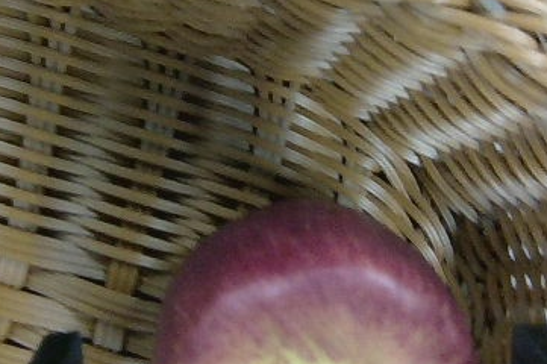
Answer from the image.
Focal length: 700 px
<question>Depth to the red apple near x=314, y=337, please.</question>
<answer>Depth: 16.0 centimeters.</answer>
<question>To point the jaws dead-on at the red apple near x=314, y=337, how much should they move horizontally and vertically in the gripper's own frame?</question>
<answer>0.5 centimeters right and 0.2 centimeters up should do it.</answer>
